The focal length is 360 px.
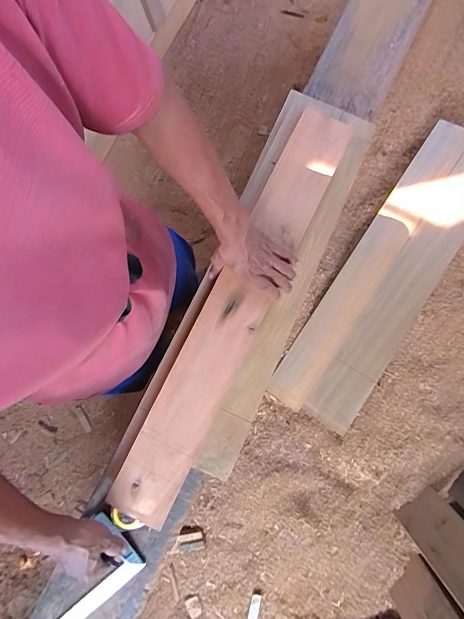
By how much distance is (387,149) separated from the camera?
0.992 meters

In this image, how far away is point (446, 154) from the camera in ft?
2.995

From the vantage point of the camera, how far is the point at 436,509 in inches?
31.08

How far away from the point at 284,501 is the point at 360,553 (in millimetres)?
202

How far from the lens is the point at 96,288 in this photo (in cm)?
36.9

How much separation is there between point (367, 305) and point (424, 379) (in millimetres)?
216

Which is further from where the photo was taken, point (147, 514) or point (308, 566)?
point (308, 566)

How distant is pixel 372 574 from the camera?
0.832 meters

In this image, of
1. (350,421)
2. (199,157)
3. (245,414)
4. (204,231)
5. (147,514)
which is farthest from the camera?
(204,231)

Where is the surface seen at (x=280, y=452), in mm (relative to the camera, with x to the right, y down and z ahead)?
(112, 334, 864)

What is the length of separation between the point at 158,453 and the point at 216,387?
14.6 cm

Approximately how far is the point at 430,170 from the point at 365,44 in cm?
33.5

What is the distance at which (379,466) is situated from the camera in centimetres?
83.8

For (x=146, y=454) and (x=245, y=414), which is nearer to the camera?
(x=146, y=454)

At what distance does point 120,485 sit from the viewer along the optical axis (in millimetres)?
610

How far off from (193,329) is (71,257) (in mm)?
351

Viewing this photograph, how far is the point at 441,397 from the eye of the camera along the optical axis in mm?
862

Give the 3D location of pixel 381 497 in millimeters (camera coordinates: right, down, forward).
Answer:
(340, 429, 847)

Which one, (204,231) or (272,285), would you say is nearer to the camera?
(272,285)

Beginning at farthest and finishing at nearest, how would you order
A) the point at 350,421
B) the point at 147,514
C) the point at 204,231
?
1. the point at 204,231
2. the point at 350,421
3. the point at 147,514

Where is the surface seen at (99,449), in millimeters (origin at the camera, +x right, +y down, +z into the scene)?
(-464, 486, 1271)

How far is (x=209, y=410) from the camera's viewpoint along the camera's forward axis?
62.6cm

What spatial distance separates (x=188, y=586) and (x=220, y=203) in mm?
917
